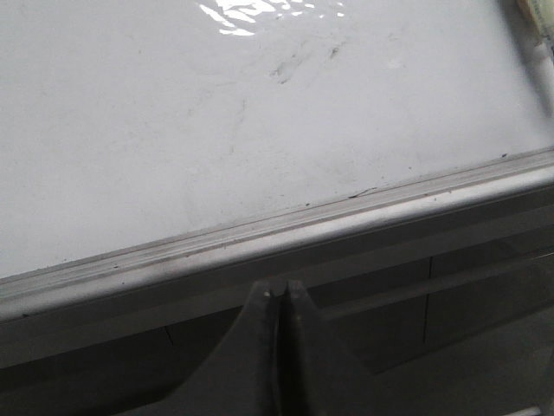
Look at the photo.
What's the camera's distance to the spot at (426, 20)?
Answer: 22.5 cm
Calculate the distance from the spot at (63, 198) to the spot at (526, 41).
Answer: 24.9 cm
is the spot at (358, 170) more distant from the lens than the spot at (267, 305)
True or false?
Answer: true
If I'm looking through this camera, how far away is the spot at (285, 98)?
Answer: 21.7 cm
Tell me how far into the scene the spot at (75, 295) sits, measured from the camera.
Answer: 19.5 cm
Compute the depth of the spot at (526, 41) in camera coordinates.
Answer: 22.8 cm
the depth at the spot at (63, 198)?
Answer: 20.5 cm
